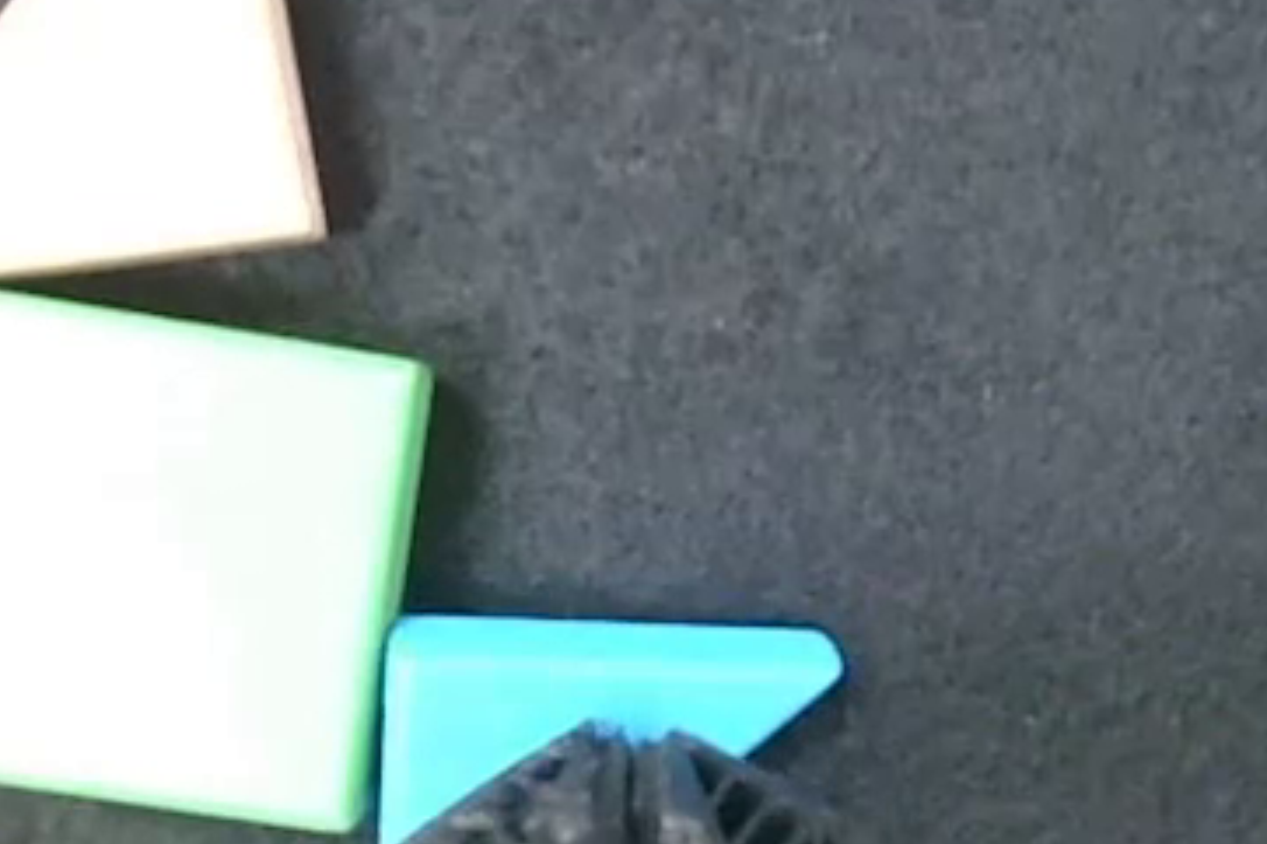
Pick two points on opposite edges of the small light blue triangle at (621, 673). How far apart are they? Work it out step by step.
True size ~ 3.4 cm
Endpoints: (379, 737), (802, 626)
Size in the image = sqrt((802 - 379)**2 + (737 - 626)**2) = 437 px
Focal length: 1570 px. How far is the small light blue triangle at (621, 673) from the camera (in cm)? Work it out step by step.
Depth = focal length * true size / size in the image = 1570 * 3.4 / 437 = 12.2 cm
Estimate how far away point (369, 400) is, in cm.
11.7
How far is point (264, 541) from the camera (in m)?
0.117
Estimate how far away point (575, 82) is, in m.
0.125
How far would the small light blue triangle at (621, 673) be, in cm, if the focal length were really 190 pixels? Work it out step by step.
Depth = focal length * true size / size in the image = 190 * 3.4 / 437 = 1.5 cm
